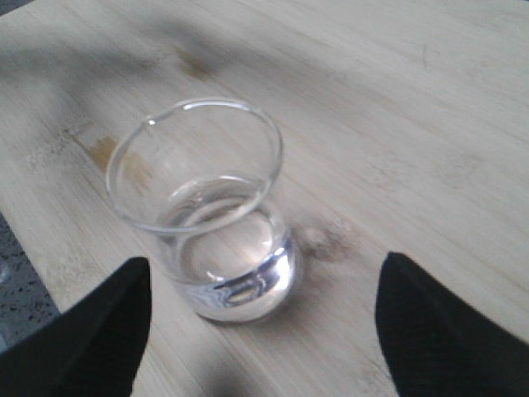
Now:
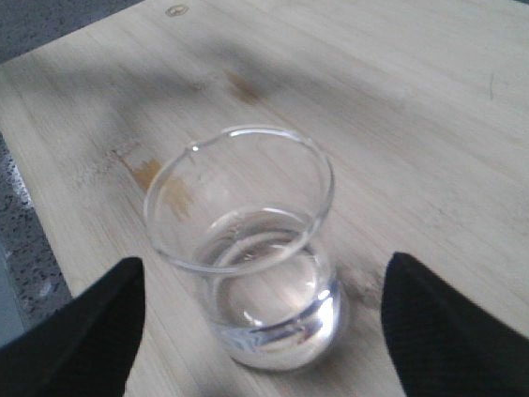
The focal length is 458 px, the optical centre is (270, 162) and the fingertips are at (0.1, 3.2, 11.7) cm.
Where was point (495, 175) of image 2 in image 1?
[429, 136]
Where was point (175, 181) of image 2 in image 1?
[132, 157]
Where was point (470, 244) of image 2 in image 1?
[408, 199]
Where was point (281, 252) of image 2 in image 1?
[236, 212]
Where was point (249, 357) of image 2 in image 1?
[214, 311]
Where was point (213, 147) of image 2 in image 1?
[168, 121]
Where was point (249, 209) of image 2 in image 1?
[206, 178]
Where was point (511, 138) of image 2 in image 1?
[442, 102]
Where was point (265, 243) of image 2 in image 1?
[223, 209]
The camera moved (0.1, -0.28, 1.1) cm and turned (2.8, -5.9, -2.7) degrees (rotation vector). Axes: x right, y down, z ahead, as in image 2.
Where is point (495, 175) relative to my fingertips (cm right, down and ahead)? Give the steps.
Match in image 1: (429, 136)
Lens distortion: small, but there's too little parallax to triangulate reliably
Depth ≈ 17.6 cm
Right of the camera = (x − centre x) × depth / focal length = (495 − 270) × 17.6 / 458 = 8.6 cm
Down from the camera = (y − centre y) × depth / focal length = (175 − 162) × 17.6 / 458 = 0.5 cm
From the fingertips = (right, down, depth) − fingertips = (8.6, 0.5, 17.6) − (0.1, 3.2, 11.7) = (8.5, -2.7, 5.9) cm
Between the fingers? no
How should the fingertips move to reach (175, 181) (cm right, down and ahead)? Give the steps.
Match in image 1: (132, 157)
Lens distortion: small
Corrected for the turn = (132, 157) rotated by (-2.8, 5.9, 2.7) degrees = (182, 174)
Parallax in x = 182 − 175 = 7 px, too small to triangulate
Depth ≈ 14.2 cm
Right of the camera = (x − centre x) × depth / focal length = (175 − 270) × 14.2 / 458 = -2.9 cm
Down from the camera = (y − centre y) × depth / focal length = (181 − 162) × 14.2 / 458 = 0.6 cm
From the fingertips = (right, down, depth) − fingertips = (-2.9, 0.6, 14.2) − (0.1, 3.2, 11.7) = (-3.0, -2.6, 2.5) cm
Between the fingers? no
